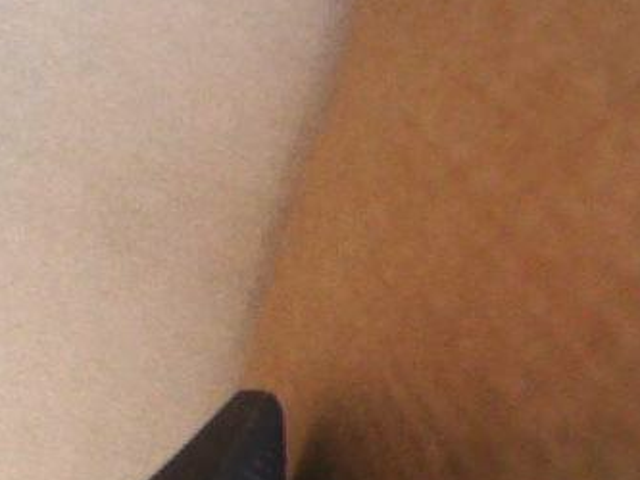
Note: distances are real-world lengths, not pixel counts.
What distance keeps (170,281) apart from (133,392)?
0.077 feet

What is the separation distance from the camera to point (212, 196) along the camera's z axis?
6.55 inches

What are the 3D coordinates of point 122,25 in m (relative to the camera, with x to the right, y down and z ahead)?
(-0.032, -0.035, 0.158)

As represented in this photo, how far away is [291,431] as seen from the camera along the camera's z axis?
14.2 cm

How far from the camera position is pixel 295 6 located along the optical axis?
0.503 feet

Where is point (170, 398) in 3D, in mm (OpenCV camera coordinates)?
(-27, 29, 181)

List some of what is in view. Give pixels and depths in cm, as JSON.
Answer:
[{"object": "wall", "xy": [45, 181], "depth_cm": 17.0}]

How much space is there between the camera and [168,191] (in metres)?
0.167

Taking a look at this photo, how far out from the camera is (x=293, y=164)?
0.537ft

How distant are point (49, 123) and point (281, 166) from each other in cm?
3.9

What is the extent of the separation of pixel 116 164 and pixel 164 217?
0.012 metres

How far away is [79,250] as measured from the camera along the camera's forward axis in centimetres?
17.3

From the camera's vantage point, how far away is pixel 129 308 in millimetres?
175

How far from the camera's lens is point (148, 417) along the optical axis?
182mm
